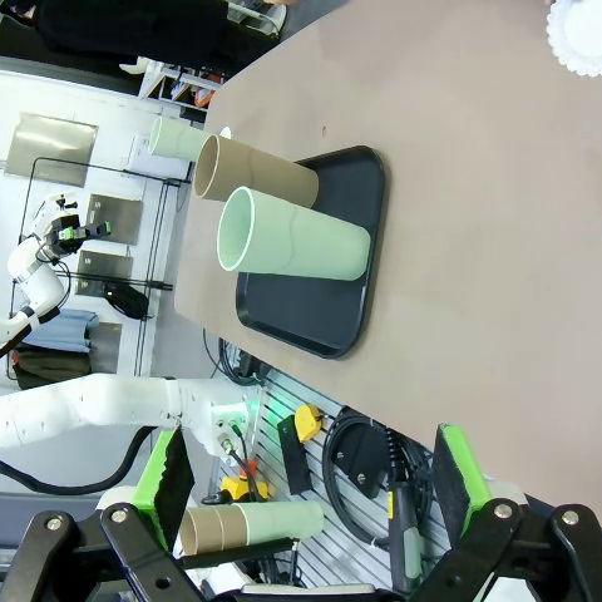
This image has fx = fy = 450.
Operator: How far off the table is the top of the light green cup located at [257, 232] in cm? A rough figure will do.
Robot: 16
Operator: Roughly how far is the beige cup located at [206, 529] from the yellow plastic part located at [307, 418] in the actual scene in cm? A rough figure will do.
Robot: 28
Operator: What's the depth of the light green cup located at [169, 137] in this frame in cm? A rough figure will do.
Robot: 87
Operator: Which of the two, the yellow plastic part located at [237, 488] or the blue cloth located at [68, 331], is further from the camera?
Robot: blue cloth
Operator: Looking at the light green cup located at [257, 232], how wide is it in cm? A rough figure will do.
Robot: 7
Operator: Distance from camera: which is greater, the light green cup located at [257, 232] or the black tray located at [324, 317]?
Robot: black tray
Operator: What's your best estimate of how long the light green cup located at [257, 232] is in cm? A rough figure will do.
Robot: 17
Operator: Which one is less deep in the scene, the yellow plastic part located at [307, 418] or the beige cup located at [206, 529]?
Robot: beige cup
